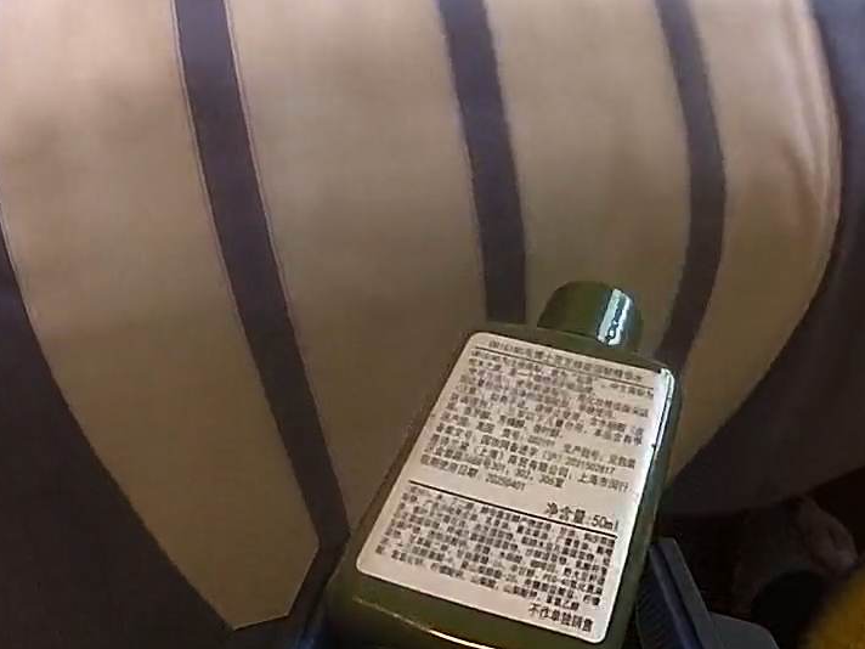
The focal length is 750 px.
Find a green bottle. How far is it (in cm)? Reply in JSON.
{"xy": [481, 591], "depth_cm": 9.5}
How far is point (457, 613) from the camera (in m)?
0.092
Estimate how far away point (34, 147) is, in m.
0.120
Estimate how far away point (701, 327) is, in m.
0.206
